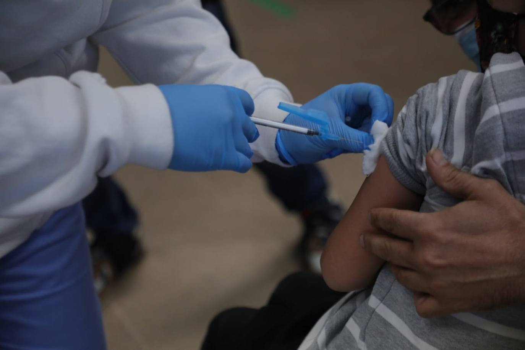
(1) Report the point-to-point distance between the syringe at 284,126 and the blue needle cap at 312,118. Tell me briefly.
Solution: My estimate is 0.066 m.
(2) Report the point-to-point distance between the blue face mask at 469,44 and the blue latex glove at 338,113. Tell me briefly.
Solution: My estimate is 0.194 m.
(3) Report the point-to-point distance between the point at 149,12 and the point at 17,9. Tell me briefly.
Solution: My estimate is 0.223 m.
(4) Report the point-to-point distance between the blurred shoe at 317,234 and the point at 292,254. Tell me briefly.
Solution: My estimate is 0.074 m.
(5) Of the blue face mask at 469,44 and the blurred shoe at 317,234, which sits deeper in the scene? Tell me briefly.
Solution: The blurred shoe is deeper.
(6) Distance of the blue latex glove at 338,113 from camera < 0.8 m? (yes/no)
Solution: no
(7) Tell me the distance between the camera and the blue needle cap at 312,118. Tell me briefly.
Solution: Close to 1.019 m.
